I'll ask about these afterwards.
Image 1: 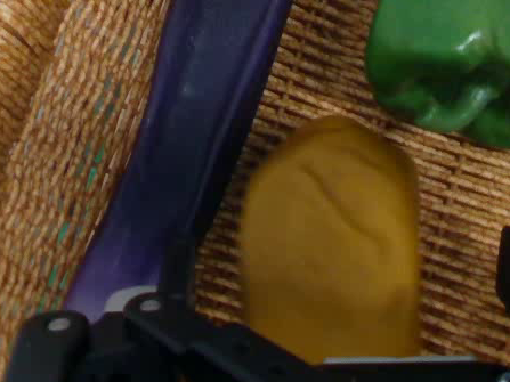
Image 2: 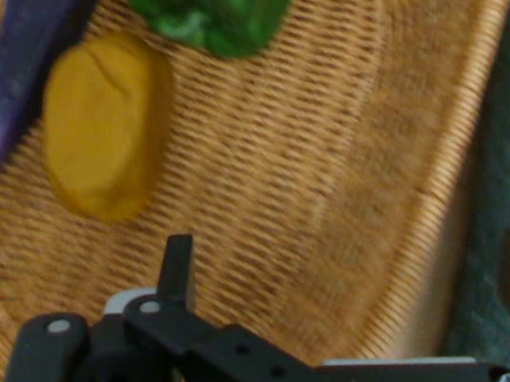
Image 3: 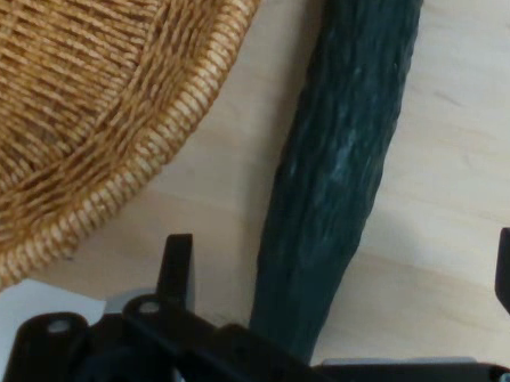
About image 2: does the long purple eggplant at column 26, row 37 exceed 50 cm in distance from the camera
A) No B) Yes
A) No
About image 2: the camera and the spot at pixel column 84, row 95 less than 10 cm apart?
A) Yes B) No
B) No
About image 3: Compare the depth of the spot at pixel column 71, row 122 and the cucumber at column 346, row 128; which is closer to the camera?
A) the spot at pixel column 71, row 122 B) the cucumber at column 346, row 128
B) the cucumber at column 346, row 128
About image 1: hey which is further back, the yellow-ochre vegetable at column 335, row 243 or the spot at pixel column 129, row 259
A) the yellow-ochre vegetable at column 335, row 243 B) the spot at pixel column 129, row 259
B) the spot at pixel column 129, row 259
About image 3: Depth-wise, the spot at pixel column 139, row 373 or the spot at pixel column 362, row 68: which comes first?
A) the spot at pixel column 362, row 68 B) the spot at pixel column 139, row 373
B) the spot at pixel column 139, row 373
